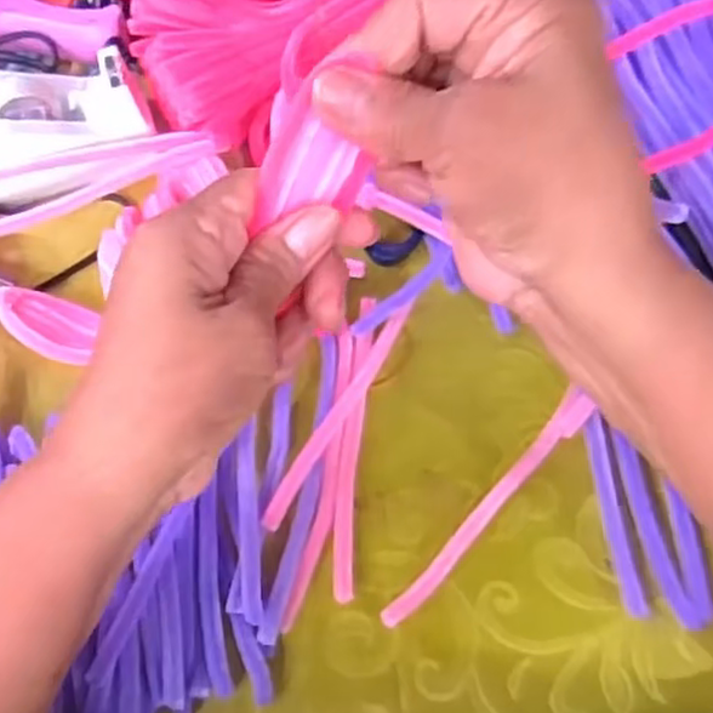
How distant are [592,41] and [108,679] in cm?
25.8

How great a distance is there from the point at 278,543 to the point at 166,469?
8.6cm

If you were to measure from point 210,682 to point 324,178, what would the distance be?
184mm

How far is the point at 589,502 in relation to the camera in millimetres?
339

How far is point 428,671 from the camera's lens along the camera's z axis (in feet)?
0.985

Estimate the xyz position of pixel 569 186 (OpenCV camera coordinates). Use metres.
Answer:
(0.056, -0.045, 0.237)

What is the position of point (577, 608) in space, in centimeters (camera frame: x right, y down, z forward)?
(8.2, 9.6, 31.4)

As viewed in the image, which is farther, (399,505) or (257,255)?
(399,505)

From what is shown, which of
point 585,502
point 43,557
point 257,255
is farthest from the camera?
point 585,502

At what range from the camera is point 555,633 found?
0.309m

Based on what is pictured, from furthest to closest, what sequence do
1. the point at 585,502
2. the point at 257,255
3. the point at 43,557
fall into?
the point at 585,502, the point at 257,255, the point at 43,557

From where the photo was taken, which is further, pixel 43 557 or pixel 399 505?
pixel 399 505

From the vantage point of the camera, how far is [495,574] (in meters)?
0.322

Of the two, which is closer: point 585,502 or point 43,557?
point 43,557

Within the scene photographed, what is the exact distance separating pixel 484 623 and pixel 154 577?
0.127m

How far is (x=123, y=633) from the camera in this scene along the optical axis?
29.5 cm

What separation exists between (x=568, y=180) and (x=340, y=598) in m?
0.171

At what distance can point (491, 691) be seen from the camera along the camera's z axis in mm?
298

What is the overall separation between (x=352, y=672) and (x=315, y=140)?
18.9 centimetres

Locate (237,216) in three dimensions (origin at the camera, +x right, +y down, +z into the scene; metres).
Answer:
(-0.040, -0.044, 0.272)

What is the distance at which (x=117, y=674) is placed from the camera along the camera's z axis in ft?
0.942

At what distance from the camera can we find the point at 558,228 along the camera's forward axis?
241 mm

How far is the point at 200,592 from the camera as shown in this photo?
309 mm
